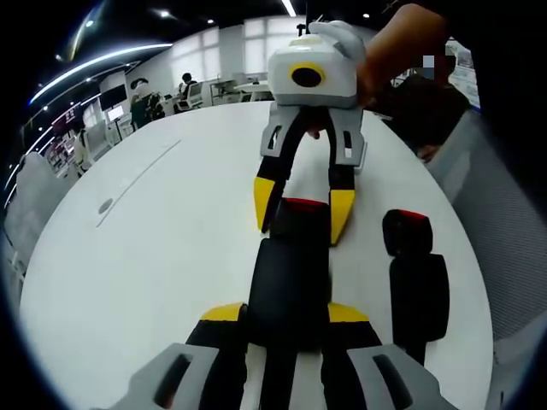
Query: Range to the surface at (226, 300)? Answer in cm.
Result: Approximately 13 cm.
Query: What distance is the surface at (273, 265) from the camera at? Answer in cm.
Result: Approximately 12 cm.
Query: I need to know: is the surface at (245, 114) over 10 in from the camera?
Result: Yes.
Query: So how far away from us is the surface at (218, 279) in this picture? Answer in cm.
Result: Approximately 14 cm.
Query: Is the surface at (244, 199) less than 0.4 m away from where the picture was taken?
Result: Yes.
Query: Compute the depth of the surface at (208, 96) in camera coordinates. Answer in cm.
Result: Approximately 334 cm.
